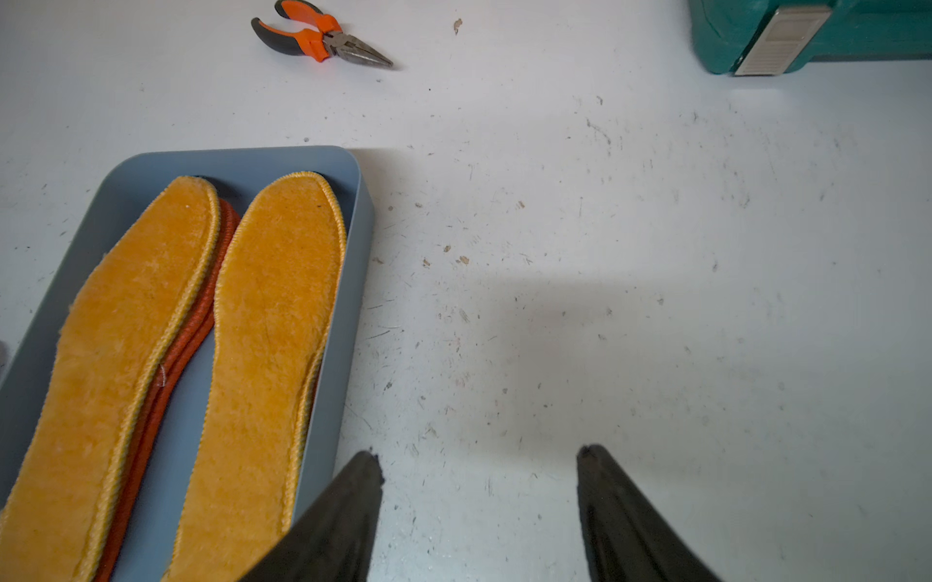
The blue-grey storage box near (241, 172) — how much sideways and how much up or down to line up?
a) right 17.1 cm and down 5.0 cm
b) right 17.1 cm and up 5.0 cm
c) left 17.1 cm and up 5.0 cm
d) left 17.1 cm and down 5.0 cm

c

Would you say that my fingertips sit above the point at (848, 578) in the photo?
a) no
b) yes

b

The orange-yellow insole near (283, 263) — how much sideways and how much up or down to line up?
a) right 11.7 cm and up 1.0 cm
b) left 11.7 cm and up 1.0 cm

b

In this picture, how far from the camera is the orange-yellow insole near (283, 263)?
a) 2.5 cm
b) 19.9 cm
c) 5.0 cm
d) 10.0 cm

b

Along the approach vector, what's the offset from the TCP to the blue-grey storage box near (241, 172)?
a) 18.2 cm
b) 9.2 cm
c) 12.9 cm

a

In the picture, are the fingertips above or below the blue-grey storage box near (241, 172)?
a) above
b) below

b

